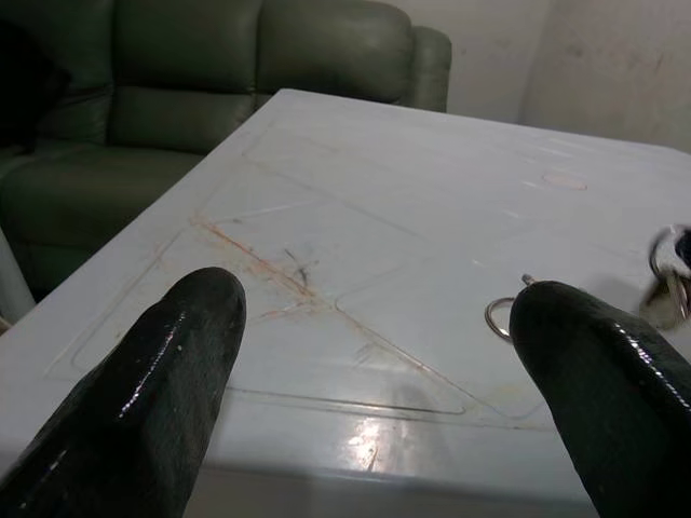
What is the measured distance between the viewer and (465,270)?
11.28 inches

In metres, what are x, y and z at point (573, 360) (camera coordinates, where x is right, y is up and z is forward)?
(0.040, -0.019, 0.080)

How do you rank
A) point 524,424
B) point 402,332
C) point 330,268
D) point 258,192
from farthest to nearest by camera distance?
point 258,192
point 330,268
point 402,332
point 524,424

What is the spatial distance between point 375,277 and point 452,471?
12.8cm

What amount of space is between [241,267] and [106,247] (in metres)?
0.081

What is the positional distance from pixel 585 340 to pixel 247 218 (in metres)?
0.268

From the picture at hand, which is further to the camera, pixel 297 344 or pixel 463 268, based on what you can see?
pixel 463 268

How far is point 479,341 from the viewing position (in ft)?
0.728

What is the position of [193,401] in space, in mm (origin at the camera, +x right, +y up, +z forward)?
(-27, -24, 74)

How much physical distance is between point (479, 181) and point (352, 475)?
0.379 metres

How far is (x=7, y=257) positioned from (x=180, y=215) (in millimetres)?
1029

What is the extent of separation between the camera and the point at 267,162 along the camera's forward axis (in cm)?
43.5

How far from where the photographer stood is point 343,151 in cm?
50.6

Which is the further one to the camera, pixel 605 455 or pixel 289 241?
pixel 289 241

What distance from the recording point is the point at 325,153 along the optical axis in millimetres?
487

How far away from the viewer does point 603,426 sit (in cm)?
7.1

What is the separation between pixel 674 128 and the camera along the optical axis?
3.156ft

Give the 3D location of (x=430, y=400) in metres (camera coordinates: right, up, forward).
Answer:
(0.032, -0.060, 0.183)

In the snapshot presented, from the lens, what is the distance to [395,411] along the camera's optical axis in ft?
0.577

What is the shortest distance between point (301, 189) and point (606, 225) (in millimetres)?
274

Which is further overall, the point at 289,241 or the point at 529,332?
the point at 289,241

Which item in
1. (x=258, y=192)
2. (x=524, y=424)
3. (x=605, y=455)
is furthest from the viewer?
(x=258, y=192)

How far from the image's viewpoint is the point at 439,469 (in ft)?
0.509
